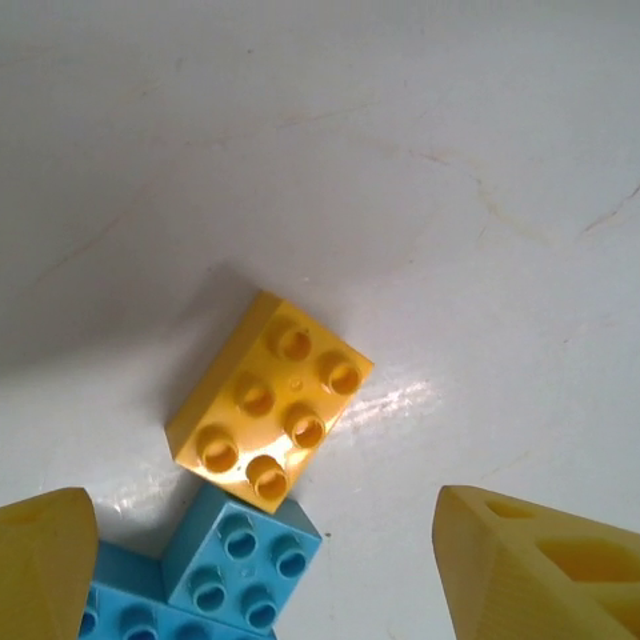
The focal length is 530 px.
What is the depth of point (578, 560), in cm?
7.1
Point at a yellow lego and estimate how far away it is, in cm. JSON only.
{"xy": [283, 379], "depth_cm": 13.0}
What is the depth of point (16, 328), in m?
0.129
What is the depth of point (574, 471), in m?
0.189
